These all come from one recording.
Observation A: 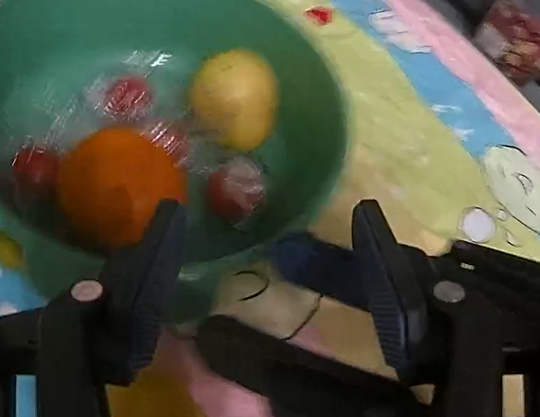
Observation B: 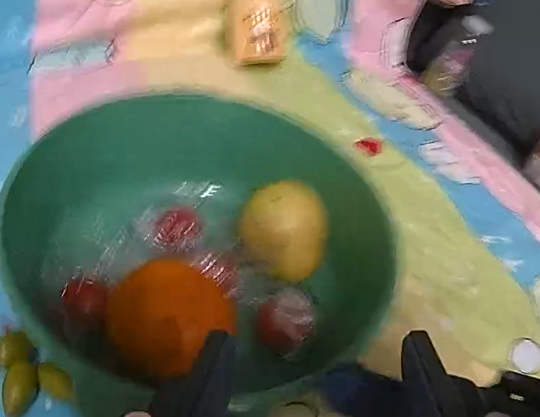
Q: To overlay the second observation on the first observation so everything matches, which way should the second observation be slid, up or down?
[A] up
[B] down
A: [A] up
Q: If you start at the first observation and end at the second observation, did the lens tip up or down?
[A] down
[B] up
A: [B] up
